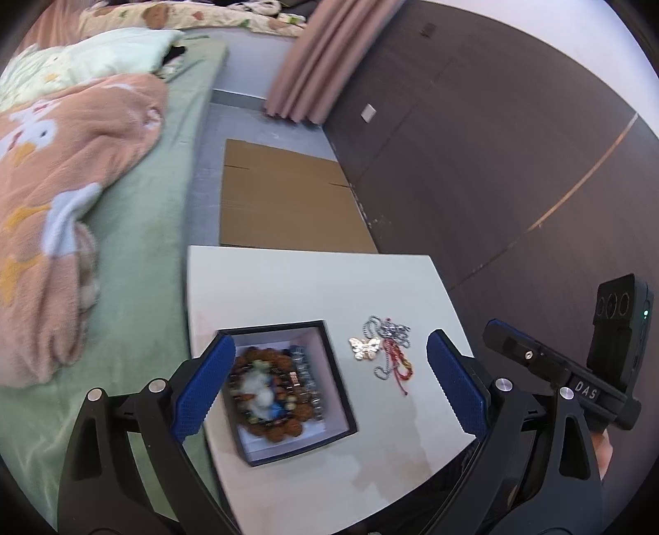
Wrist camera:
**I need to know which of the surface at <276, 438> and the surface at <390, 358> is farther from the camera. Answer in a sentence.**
Depth comparison of the surface at <276, 438> and the surface at <390, 358>: the farther is the surface at <390, 358>.

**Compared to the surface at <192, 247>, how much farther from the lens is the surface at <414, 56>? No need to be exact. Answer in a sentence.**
The camera's distance to the surface at <414, 56> is greater than its distance to the surface at <192, 247> by 64 cm.

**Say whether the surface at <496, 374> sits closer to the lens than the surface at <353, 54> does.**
yes

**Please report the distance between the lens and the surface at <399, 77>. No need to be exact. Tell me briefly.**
The camera depth at the surface at <399, 77> is 102 cm.

